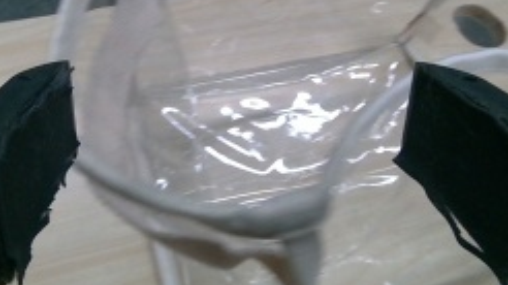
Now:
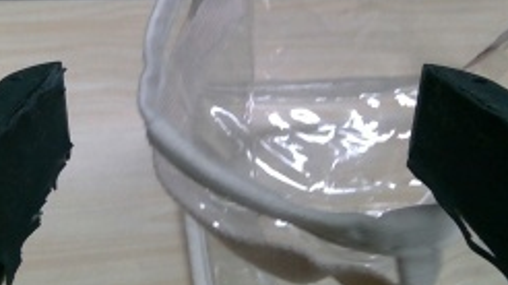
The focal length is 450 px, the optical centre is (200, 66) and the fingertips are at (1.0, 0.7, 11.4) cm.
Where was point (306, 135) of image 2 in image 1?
[258, 121]
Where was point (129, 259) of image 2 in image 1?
[97, 264]
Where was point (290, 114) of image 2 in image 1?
[241, 104]
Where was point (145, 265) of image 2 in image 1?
[112, 268]
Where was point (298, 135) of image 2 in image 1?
[251, 123]
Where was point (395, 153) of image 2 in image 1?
[347, 127]
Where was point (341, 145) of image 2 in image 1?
[293, 127]
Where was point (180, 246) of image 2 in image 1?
[144, 245]
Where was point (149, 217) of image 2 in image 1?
[110, 223]
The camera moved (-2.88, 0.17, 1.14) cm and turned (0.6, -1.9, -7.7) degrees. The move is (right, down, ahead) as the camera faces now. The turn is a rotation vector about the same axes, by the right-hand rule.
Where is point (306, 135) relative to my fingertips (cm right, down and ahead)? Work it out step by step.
Match in image 1: (258, 121)
Lens distortion: small
Without the rotation = (258, 121) rotated by (-0.6, 1.9, 7.7) degrees = (265, 134)
Shift in x = 265 - 306 = -41 px
Pixels from centre = 265 - 200 = 65 px
Depth = (focal length * move right - pixels from centre * move ahead) / shift = (450 * (-2.88) - 65 * 1.14) / (-41) = (-1296 - 74.1) / (-41) = -1370.1 / (-41) = 33.4 cm
Right of the camera = (x - centre x) * depth / focal length = (306 - 200) * 33.4 / 450 = 7.9 cm
Down from the camera = (y - centre y) * depth / focal length = (135 - 66) * 33.4 / 450 = 5.1 cm
Offset = (right, down, depth) - fingertips = (7.9, 5.1, 33.4) - (1.0, 0.7, 11.4) = (6.9, 4.4, 22.0) cm
Between the fingers? no
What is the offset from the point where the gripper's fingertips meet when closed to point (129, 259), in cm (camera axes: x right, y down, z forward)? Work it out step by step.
Match in image 1: (97, 264)
Lens distortion: small
Without the rotation = (97, 264) rotated by (-0.6, 1.9, 7.7) degrees = (86, 253)
Shift in x = 86 - 129 = -43 px
Pixels from centre = 86 - 200 = -114 px
Depth = (focal length * move right - pixels from centre * move ahead) / shift = (450 * (-2.88) - (-114) * 1.14) / (-43) = (-1296 - (-129.96)) / (-43) = -1166.04 / (-43) = 27.1 cm
Right of the camera = (x - centre x) * depth / focal length = (129 - 200) * 27.1 / 450 = -4.3 cm
Down from the camera = (y - centre y) * depth / focal length = (259 - 66) * 27.1 / 450 = 11.6 cm
Offset = (right, down, depth) - fingertips = (-4.3, 11.6, 27.1) - (1.0, 0.7, 11.4) = (-5.3, 10.9, 15.7) cm
Between the fingers? no
